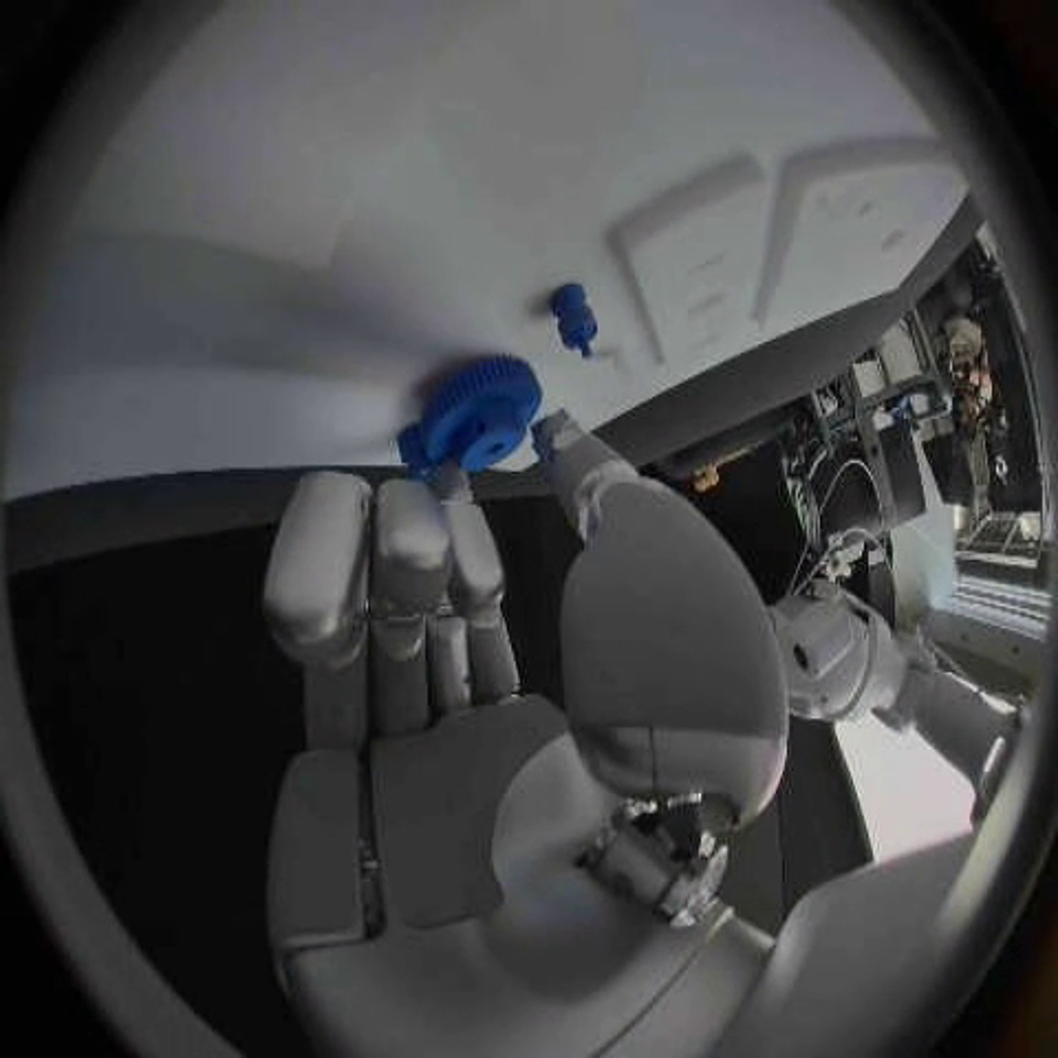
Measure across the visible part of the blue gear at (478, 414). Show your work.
Actual span ≈ 7.5 cm
Edge pixels: (402, 461), (538, 379)
Span in the image = √((538 − 402)² + (461 − 379)²) = 159 px
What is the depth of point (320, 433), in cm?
11.8
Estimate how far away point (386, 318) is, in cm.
7.8
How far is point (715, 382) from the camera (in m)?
0.244
